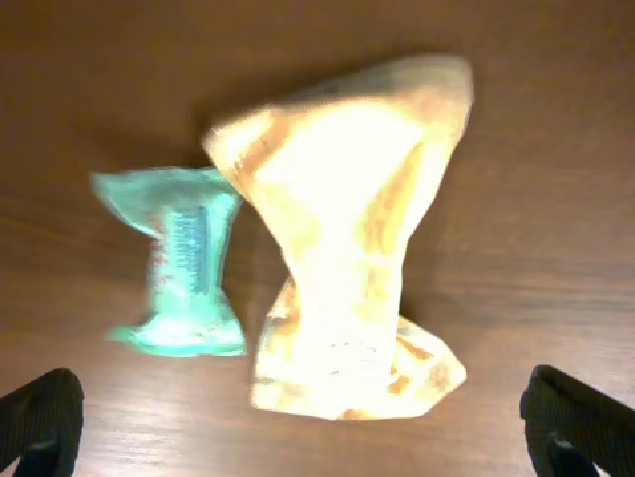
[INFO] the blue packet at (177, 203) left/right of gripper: left
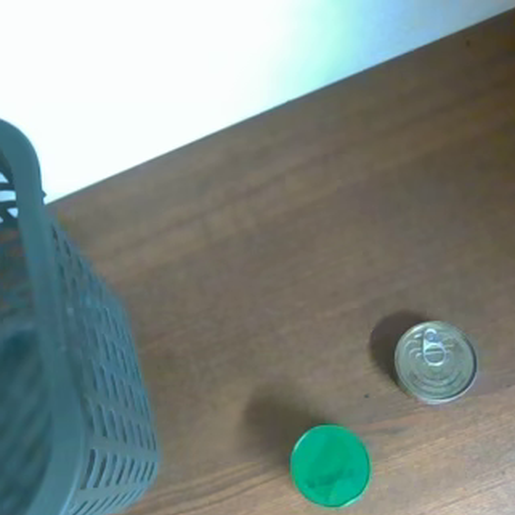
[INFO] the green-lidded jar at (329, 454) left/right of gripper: right
